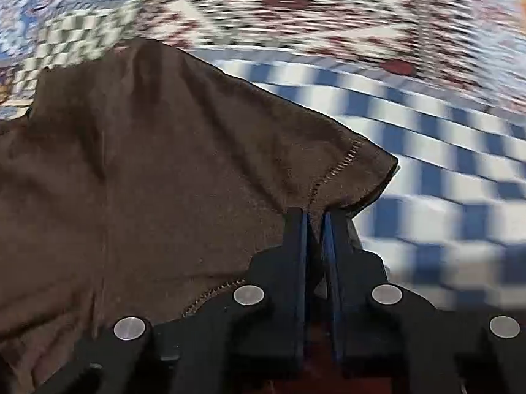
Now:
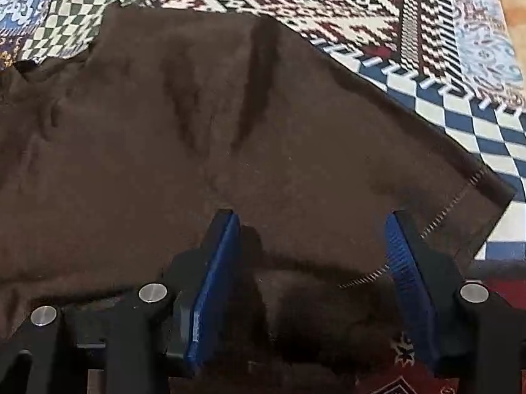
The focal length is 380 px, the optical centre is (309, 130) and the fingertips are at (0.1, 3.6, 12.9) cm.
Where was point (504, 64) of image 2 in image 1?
out of view
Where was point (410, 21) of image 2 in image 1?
[425, 27]
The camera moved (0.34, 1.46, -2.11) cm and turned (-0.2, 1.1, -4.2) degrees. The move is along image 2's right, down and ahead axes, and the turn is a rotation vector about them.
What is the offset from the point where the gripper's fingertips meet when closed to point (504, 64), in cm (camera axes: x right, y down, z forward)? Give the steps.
In image 1: out of view, so can't triangulate
Depth by eye ≈ 21.9 cm
Right of the camera ≈ 12.6 cm
Down from the camera ≈ -4.3 cm
Offset = (right, down, depth) - fingertips = (12.6, -4.3, 21.9) - (0.1, 3.6, 12.9) = (12.5, -7.9, 9.0) cm
Is that point where the fingertips would close? no
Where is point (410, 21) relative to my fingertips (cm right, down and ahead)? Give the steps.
In image 1: (425, 27)
Lens distortion: too large to triangulate
Depth by eye ≈ 25.2 cm
Right of the camera ≈ 7.1 cm
Down from the camera ≈ -7.7 cm
Offset = (right, down, depth) - fingertips = (7.1, -7.7, 25.2) - (0.1, 3.6, 12.9) = (7.0, -11.3, 12.3) cm
Is that point where the fingertips would close? no
